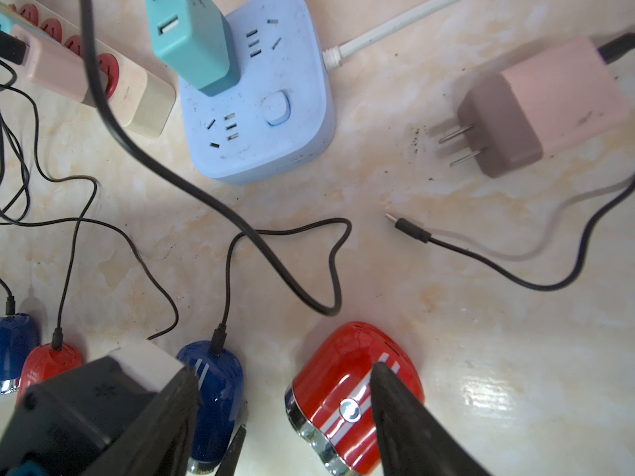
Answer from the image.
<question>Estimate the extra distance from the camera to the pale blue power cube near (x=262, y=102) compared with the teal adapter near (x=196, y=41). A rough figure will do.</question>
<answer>Approximately 0.03 m</answer>
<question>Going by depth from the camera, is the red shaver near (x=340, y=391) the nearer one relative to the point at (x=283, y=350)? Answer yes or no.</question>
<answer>Yes</answer>
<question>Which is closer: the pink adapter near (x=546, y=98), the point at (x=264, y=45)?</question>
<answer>The pink adapter near (x=546, y=98)</answer>
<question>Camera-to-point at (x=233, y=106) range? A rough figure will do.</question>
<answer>Approximately 0.16 m</answer>
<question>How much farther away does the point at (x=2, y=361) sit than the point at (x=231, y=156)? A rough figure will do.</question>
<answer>Approximately 0.06 m</answer>
